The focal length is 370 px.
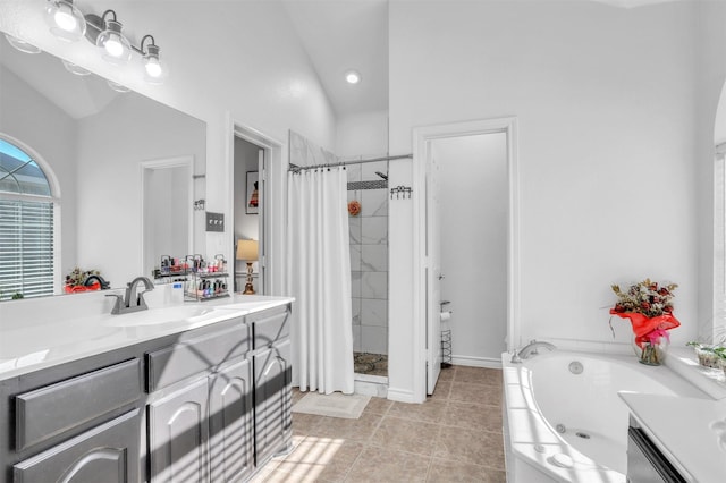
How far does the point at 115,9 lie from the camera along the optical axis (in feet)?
5.80

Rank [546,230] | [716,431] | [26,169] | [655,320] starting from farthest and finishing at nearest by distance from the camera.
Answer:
[546,230], [655,320], [26,169], [716,431]

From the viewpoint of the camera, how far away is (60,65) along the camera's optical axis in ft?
5.13

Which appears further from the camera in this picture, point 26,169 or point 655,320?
point 655,320

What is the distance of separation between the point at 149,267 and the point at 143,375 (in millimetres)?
796

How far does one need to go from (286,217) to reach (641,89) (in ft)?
9.09

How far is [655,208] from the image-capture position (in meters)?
2.44

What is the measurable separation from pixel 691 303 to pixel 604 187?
91 centimetres

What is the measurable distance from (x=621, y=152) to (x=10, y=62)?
3283 millimetres

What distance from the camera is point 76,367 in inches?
43.4

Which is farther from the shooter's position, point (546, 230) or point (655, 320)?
point (546, 230)

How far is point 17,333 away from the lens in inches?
52.9

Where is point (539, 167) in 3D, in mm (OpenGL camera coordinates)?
(1275, 537, -2645)

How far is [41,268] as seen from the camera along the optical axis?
1500 mm

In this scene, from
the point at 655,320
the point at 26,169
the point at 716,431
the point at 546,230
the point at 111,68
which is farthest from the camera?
the point at 546,230

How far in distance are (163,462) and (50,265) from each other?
3.06ft

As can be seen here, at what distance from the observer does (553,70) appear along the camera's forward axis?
2.63 meters

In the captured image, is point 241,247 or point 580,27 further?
point 241,247

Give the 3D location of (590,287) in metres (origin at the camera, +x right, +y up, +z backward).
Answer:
(1.58, -0.32, -2.54)

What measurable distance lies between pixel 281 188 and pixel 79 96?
1.62 m

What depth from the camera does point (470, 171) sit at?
381 centimetres

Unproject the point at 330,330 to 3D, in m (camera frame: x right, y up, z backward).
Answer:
(-0.27, -0.75, -3.07)

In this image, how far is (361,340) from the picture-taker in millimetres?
4121
